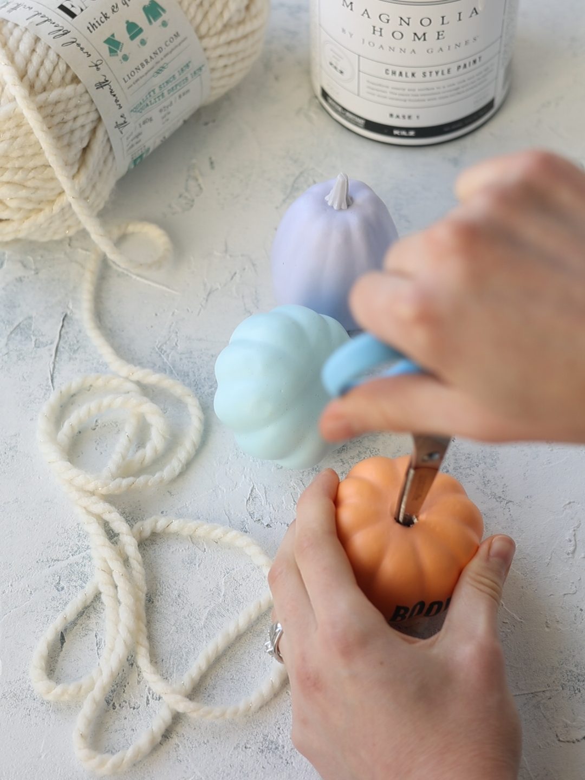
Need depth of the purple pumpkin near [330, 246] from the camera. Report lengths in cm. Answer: 58.8
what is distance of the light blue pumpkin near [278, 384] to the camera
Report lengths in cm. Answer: 56.0
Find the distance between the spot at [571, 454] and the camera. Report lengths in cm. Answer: 59.1
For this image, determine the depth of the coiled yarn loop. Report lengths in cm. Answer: 57.1
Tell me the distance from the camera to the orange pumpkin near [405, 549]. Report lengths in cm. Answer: 51.9
